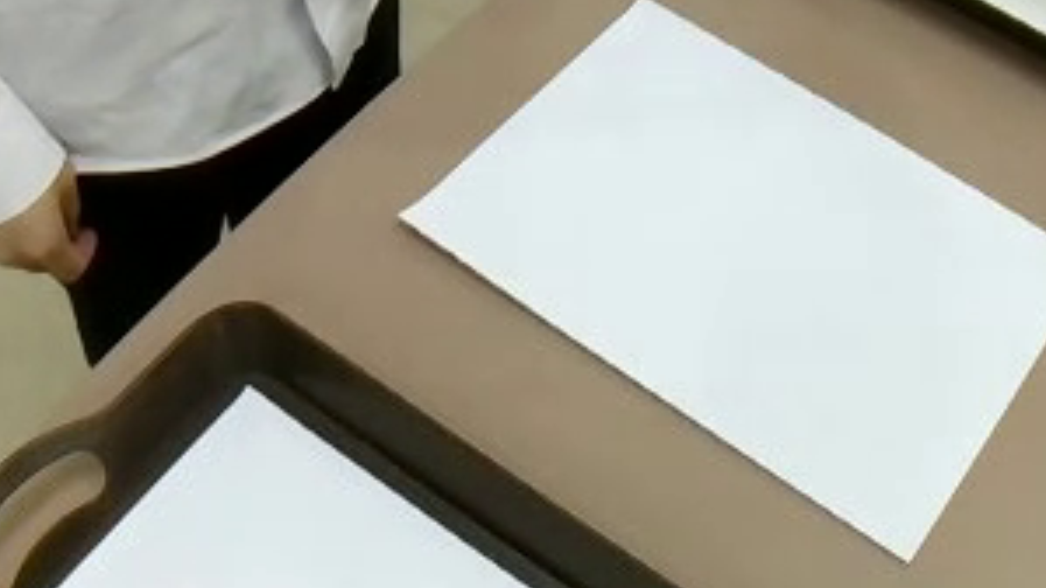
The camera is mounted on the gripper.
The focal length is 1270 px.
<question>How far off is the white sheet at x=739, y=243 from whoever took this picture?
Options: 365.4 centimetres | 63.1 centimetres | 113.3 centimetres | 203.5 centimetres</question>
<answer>63.1 centimetres</answer>
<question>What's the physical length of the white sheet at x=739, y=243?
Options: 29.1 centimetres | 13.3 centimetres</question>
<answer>29.1 centimetres</answer>
